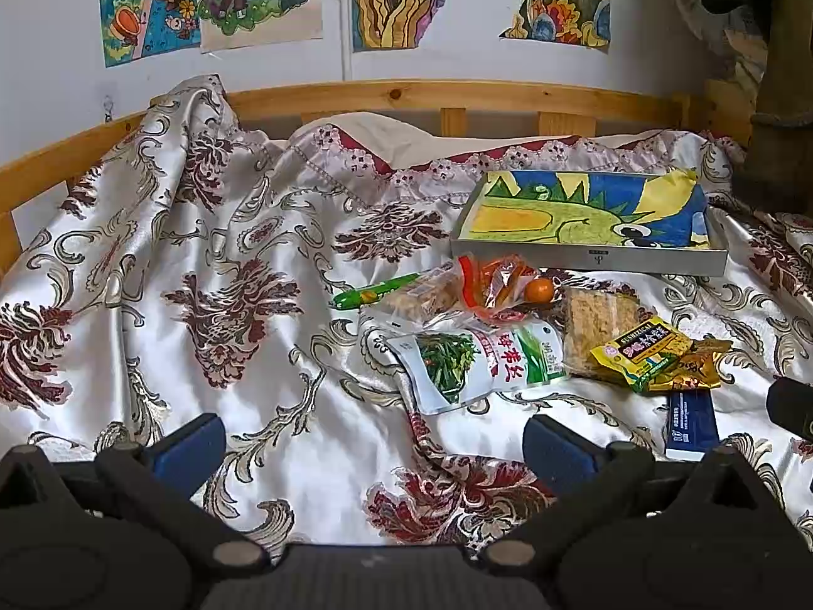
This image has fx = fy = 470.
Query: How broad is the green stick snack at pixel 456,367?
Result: 0.058m.
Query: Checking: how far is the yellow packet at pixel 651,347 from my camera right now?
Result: 0.360m.
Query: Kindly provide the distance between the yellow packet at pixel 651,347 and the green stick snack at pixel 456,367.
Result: 0.180m.
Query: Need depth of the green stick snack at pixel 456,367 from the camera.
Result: 0.368m.
